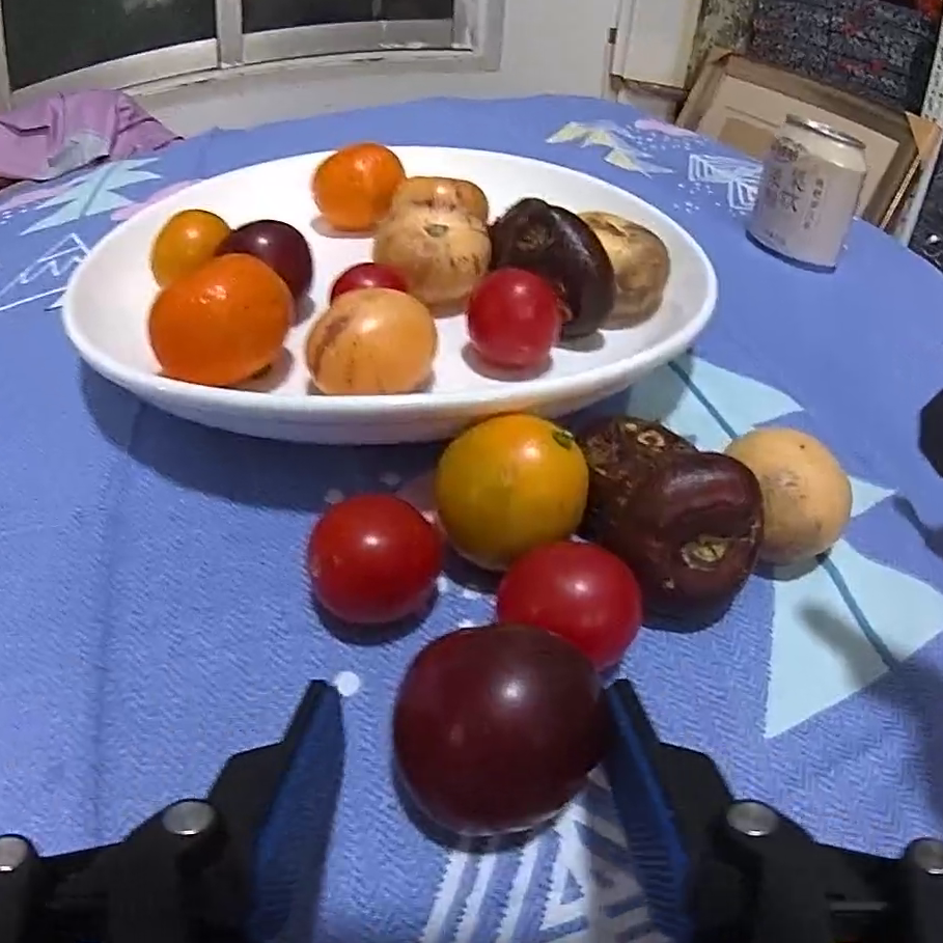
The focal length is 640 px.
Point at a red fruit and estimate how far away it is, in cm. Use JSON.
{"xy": [578, 592], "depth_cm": 12.9}
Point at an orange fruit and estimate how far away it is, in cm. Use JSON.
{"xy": [220, 322], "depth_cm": 16.8}
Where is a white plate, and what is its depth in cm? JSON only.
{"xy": [111, 294], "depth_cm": 21.1}
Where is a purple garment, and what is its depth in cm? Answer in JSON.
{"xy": [59, 134], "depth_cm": 71.7}
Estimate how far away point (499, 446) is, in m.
0.14
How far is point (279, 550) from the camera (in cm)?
16.4
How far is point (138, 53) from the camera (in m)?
0.94
